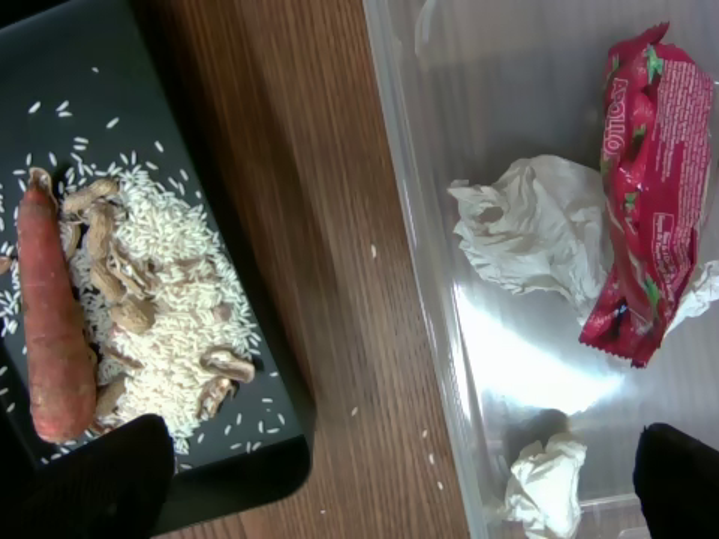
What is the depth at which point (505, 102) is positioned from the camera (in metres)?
0.230

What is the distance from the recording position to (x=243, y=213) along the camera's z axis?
25.8 cm

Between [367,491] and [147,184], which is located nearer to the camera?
[147,184]

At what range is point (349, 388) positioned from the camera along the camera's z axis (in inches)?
10.53

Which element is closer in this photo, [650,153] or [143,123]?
[650,153]

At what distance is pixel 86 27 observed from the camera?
0.248m

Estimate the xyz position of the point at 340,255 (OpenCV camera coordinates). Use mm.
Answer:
(-9, -7, 255)

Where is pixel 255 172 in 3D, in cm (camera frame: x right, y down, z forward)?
(-5.2, -4.9, 25.3)

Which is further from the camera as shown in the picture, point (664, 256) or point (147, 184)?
point (147, 184)

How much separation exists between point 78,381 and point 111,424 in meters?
0.036

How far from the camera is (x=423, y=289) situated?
252 mm

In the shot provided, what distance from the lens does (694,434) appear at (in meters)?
0.246

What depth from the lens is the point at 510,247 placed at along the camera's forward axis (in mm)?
206

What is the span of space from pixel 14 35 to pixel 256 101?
121 mm

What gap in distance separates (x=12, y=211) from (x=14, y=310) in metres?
0.054

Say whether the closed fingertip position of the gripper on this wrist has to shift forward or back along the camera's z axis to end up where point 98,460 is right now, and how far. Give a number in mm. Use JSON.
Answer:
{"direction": "back", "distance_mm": 17}

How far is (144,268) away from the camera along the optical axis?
0.257 m

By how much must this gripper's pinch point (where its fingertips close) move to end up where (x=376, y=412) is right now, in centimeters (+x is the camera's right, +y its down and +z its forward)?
(0.2, 4.5, 17.3)

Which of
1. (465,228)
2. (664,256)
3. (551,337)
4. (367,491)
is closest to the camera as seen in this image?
(664,256)

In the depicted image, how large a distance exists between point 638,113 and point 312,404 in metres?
0.214

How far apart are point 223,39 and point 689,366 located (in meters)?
0.290

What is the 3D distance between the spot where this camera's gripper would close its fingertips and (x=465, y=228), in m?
0.133

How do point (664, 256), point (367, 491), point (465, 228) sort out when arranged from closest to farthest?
point (664, 256)
point (465, 228)
point (367, 491)

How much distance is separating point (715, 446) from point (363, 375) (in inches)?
7.74

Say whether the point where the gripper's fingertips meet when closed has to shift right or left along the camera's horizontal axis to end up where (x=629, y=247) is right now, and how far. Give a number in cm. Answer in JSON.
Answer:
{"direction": "right", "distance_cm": 9.8}

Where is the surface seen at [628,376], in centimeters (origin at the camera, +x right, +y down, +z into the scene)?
(14.3, 5.7, 24.5)

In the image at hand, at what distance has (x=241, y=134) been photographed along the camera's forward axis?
251 millimetres
